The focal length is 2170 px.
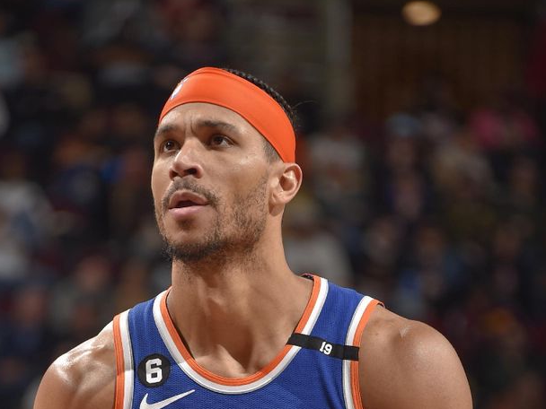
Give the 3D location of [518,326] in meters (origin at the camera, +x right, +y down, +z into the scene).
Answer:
(1.87, 0.94, 16.59)

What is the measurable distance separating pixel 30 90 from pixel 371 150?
2.89 m

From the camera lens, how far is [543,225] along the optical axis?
1825cm

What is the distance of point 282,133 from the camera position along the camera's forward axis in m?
6.18

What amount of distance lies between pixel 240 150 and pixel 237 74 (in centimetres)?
41

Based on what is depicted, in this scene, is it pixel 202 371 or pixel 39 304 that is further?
pixel 39 304

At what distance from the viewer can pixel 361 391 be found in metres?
5.56

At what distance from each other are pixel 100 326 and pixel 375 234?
2.57 meters

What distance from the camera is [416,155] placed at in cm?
1785

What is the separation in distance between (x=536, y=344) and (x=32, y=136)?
4.32 meters

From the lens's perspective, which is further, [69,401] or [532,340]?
[532,340]

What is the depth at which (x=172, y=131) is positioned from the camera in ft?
19.6

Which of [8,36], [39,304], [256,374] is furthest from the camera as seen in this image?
[8,36]

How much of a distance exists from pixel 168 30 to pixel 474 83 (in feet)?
20.9

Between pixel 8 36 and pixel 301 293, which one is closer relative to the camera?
pixel 301 293

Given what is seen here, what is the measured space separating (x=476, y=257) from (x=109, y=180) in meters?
2.92

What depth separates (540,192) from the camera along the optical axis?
60.6 ft

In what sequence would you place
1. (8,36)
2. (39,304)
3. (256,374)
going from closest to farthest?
(256,374), (39,304), (8,36)

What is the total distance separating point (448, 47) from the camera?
81.1 ft

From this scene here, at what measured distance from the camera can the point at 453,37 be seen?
2477cm

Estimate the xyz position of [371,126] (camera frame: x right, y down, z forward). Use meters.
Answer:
(0.87, -0.69, 19.17)

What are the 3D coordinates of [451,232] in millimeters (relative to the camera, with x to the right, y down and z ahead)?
(1417, 225, 17273)

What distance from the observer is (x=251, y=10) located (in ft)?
68.3
